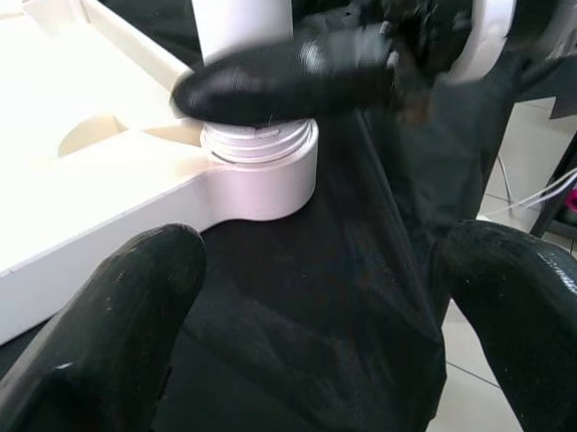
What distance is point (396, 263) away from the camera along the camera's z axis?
0.621ft

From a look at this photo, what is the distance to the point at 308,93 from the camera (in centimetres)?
11.8

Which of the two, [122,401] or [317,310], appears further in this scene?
[317,310]

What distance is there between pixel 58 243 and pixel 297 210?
11.0cm

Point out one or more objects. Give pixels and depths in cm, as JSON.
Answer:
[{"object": "threaded collar", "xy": [262, 145], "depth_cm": 17.2}]

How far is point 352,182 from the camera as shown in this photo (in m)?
0.23

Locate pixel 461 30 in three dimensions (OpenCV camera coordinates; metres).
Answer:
(0.051, -0.055, 0.120)

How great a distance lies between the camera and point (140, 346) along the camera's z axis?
6.3 centimetres

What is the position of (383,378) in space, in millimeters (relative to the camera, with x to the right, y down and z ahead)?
(37, 63, 157)

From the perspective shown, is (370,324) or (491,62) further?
(370,324)

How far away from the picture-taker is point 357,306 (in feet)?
0.58

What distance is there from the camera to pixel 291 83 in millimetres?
116

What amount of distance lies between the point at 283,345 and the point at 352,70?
0.11m

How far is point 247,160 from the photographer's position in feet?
0.58

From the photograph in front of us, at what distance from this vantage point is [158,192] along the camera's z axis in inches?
6.76

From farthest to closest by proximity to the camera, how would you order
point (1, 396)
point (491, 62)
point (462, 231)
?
1. point (491, 62)
2. point (462, 231)
3. point (1, 396)

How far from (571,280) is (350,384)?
10.8 centimetres

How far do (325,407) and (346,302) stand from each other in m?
0.04
